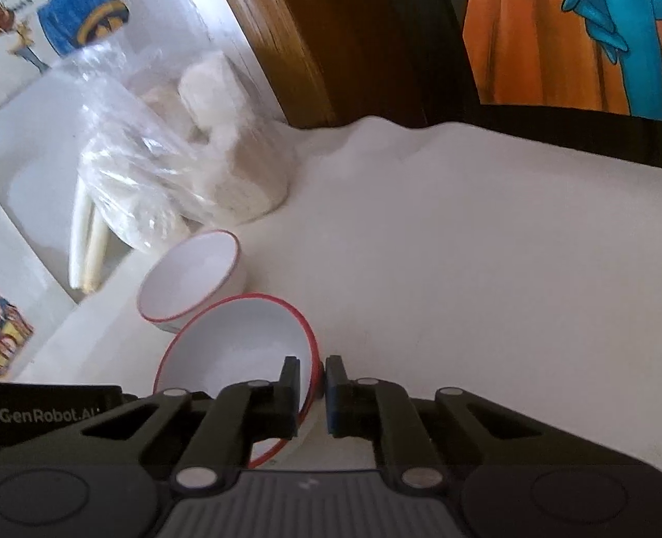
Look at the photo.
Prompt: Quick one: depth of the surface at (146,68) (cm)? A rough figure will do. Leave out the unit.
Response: 32

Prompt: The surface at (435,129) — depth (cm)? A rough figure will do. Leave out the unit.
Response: 35

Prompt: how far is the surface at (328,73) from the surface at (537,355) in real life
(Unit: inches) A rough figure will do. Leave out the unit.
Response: 15

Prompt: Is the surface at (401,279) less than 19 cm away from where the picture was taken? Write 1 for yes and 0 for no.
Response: 0

